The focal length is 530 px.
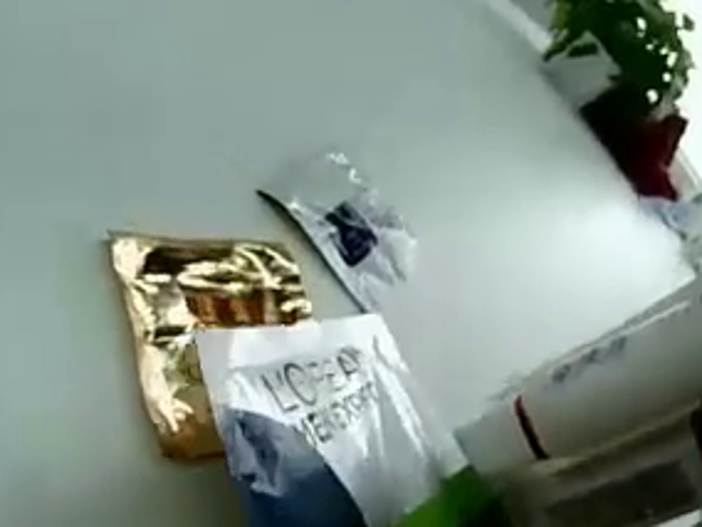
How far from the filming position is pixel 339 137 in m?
0.244

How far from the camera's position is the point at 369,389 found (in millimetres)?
159

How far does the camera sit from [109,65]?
0.168m

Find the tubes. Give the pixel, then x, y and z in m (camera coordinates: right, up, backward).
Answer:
(685, 367), at (0.093, -0.027, -0.122)

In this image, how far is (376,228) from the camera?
0.727 feet

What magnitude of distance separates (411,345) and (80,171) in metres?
0.131

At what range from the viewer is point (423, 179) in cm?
27.9

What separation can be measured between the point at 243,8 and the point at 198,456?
0.759 ft

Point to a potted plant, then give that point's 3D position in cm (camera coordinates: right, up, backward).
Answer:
(624, 33), at (50.4, 44.4, -82.2)

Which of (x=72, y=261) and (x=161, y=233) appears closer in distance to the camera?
(x=72, y=261)

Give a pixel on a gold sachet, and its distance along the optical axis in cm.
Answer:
[181,342], 13.0 cm

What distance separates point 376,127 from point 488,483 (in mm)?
190

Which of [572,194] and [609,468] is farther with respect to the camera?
[572,194]

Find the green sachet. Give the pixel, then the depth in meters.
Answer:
(426,515), 0.146 meters

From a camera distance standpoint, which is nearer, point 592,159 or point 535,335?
point 535,335

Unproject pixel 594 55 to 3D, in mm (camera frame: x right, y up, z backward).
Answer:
(460, 408, -874)

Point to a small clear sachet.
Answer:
(344,226)

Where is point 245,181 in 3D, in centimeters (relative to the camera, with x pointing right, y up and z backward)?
(-3.7, 2.9, -18.3)

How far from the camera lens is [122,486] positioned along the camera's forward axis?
0.101 metres

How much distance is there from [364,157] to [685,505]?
202mm

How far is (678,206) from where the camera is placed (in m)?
1.235

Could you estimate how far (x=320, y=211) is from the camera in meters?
0.201
